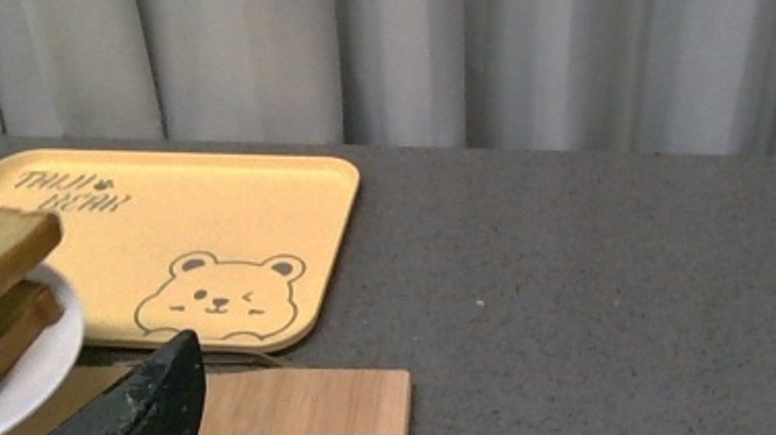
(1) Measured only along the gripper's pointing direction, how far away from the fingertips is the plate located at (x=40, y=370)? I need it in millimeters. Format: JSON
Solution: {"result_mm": 208}
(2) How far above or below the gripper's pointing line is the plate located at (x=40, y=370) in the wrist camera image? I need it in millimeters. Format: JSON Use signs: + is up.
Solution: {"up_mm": -204}
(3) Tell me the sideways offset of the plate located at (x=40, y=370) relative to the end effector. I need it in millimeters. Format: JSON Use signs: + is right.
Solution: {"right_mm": -204}
